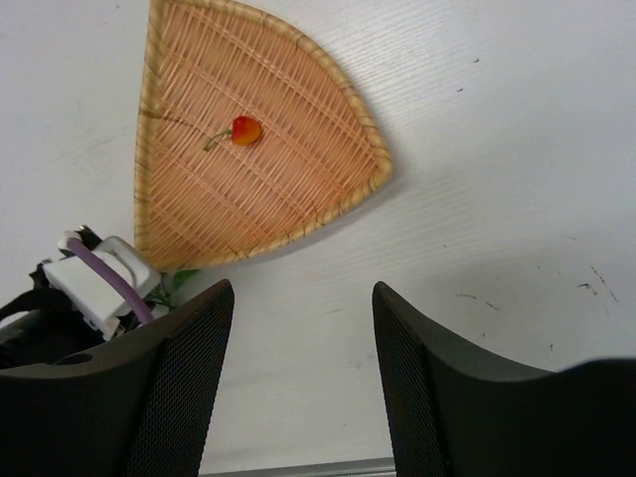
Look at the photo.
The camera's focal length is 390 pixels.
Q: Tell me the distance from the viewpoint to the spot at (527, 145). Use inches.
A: around 11.1 in
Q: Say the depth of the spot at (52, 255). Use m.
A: around 0.444 m
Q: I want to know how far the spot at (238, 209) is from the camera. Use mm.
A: around 344 mm
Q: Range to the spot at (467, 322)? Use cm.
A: around 32.4 cm
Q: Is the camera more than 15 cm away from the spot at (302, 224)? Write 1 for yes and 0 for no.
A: 1
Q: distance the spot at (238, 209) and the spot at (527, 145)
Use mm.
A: around 236 mm
